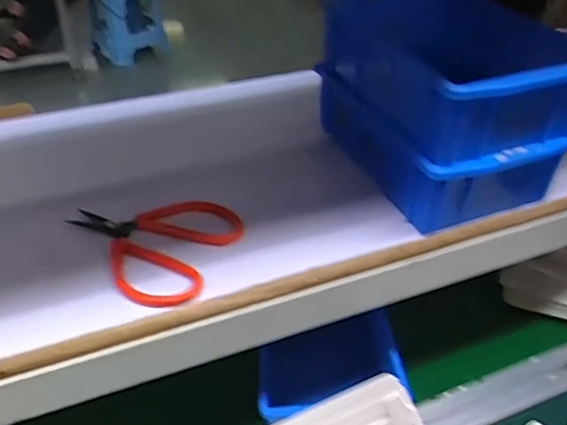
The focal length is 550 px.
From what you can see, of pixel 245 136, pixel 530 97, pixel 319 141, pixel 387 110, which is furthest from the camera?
pixel 245 136

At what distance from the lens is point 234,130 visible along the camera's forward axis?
21.82 inches

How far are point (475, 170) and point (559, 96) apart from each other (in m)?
0.073

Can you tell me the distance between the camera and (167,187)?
61.1cm

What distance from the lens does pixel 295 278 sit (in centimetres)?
38.0

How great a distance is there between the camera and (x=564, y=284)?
63.6 cm

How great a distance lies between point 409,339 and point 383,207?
202mm

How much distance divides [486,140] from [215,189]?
0.996 ft

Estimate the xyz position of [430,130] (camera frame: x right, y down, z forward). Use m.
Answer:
(0.097, -0.054, 0.361)

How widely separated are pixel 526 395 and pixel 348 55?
39.2 centimetres

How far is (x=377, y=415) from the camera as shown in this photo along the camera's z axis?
0.818 ft

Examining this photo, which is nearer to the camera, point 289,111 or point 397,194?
point 397,194

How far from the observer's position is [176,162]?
59.8cm

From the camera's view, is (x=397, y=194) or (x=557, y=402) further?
(x=557, y=402)

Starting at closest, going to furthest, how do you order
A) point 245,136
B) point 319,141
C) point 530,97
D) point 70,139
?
1. point 530,97
2. point 319,141
3. point 245,136
4. point 70,139

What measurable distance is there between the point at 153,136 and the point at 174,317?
11.49 inches

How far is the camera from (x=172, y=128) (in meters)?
0.585

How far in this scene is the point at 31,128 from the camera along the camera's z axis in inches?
23.40

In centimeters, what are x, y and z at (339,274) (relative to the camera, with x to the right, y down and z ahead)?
(3.9, 4.4, 39.0)

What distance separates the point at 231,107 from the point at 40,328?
343 millimetres

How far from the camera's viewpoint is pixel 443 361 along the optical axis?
23.43 inches

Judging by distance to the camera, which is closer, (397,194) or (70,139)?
(397,194)

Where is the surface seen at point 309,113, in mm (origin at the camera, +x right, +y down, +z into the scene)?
(24, -89, 492)
